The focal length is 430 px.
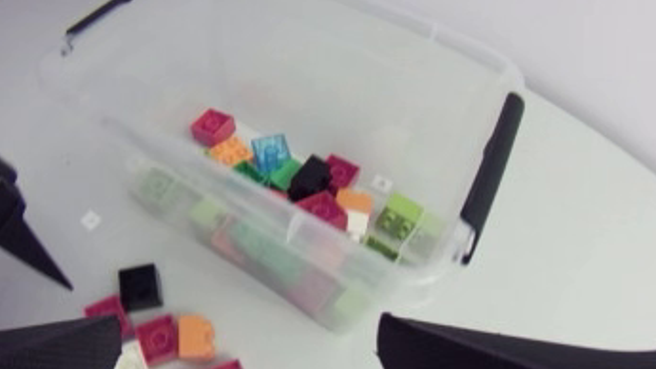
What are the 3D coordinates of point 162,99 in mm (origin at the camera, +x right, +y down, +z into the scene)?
(-145, -78, 361)

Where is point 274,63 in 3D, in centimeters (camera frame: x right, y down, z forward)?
(-4.4, -10.6, 36.7)

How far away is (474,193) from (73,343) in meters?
0.175

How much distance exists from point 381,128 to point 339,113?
0.039 metres

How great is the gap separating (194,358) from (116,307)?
7.7 cm

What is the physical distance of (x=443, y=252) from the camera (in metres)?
0.181

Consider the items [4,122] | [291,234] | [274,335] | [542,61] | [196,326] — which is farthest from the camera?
[542,61]

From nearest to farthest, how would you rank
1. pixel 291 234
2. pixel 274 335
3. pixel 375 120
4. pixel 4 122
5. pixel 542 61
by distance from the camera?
1. pixel 291 234
2. pixel 274 335
3. pixel 375 120
4. pixel 4 122
5. pixel 542 61

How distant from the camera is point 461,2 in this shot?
1.721ft

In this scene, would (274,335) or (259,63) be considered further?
(259,63)

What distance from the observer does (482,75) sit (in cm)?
27.9

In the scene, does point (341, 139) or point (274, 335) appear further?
point (341, 139)

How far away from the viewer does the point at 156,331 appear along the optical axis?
294 millimetres

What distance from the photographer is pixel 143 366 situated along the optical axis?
0.275 metres

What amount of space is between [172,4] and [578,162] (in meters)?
0.478

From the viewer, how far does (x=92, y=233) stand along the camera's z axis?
358mm

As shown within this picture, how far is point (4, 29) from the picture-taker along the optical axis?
1.813 feet

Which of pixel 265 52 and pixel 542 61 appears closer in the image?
pixel 265 52

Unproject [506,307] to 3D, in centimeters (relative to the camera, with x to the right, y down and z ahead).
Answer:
(16.5, 10.6, 35.8)

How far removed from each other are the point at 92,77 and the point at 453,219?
0.262 meters

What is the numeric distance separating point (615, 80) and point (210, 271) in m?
0.538

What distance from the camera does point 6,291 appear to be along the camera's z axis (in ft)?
1.018

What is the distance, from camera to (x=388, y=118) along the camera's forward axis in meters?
0.345
